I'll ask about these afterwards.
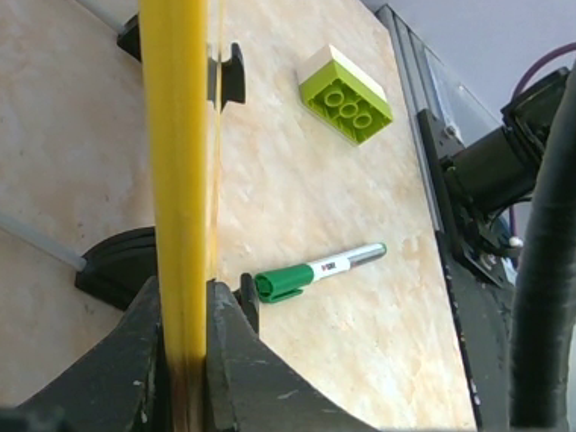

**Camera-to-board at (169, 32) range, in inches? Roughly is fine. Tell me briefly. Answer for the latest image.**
Depth: 2 inches.

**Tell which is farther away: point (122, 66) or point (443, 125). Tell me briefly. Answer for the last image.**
The more distant is point (443, 125).

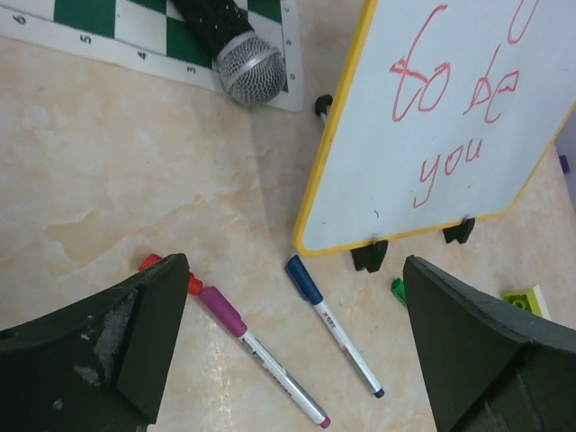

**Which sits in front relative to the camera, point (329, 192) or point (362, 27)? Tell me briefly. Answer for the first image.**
point (329, 192)

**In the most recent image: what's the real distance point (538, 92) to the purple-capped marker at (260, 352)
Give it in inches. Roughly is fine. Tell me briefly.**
Just about 13 inches.

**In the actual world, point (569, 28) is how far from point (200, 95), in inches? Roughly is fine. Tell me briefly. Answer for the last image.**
My estimate is 13 inches.

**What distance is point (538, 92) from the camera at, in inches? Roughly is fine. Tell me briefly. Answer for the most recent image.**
Estimated at 14 inches.

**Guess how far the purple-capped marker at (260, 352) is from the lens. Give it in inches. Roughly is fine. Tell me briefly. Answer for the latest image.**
It's 11 inches away.

